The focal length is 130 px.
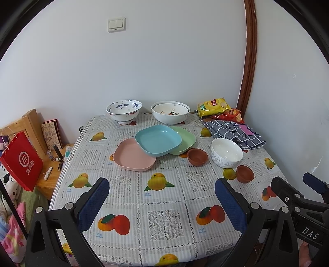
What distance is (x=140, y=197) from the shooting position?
1.017ft

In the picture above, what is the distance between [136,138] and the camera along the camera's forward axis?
42.0 centimetres

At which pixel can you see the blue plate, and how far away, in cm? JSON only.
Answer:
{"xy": [158, 142], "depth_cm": 44.1}

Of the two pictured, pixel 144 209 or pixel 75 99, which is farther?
pixel 75 99

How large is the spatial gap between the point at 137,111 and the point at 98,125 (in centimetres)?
22.3

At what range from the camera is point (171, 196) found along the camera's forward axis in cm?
31.5

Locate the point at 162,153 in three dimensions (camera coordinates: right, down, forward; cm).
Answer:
(0.1, 3.0, 37.4)

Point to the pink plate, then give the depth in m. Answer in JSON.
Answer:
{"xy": [133, 157], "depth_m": 0.419}

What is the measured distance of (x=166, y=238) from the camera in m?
0.23

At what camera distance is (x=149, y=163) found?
0.40 m

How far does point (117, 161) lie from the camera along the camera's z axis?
389mm

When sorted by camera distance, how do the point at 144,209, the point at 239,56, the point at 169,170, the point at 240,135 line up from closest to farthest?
the point at 144,209
the point at 169,170
the point at 240,135
the point at 239,56

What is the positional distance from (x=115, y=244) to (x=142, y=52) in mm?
765

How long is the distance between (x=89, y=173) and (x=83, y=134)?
10.03 inches

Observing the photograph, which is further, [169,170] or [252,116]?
[252,116]

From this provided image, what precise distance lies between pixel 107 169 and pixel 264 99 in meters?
0.88

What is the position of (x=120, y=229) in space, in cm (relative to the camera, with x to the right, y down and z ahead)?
(-9.9, 20.2, 23.4)

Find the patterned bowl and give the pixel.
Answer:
(123, 111)

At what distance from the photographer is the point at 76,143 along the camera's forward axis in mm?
465

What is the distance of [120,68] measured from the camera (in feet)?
1.83
